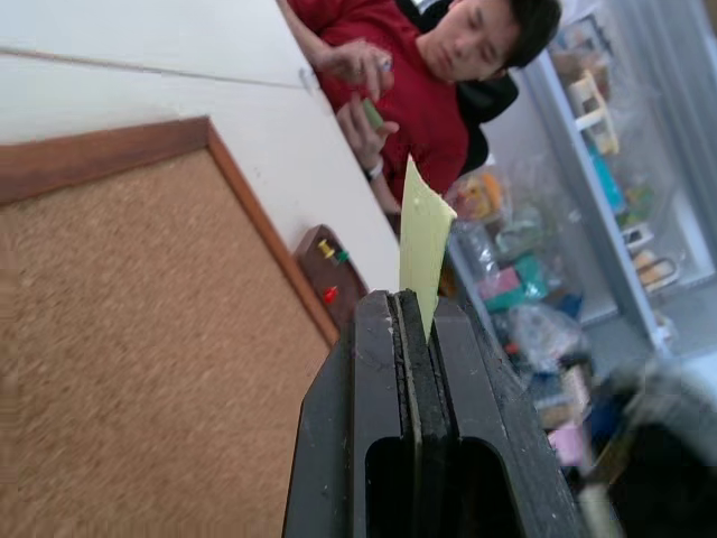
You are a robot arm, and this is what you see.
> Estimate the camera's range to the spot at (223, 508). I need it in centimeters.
17.4 cm
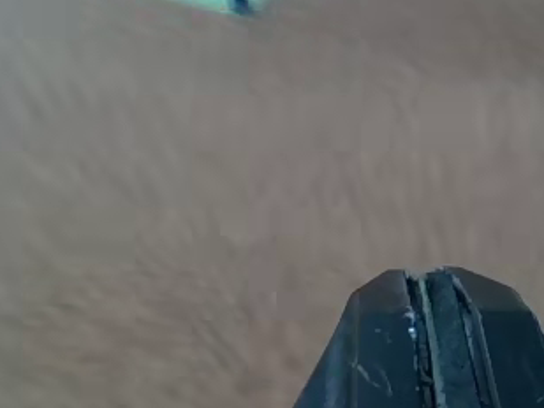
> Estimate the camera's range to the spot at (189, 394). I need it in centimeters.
15.0 cm
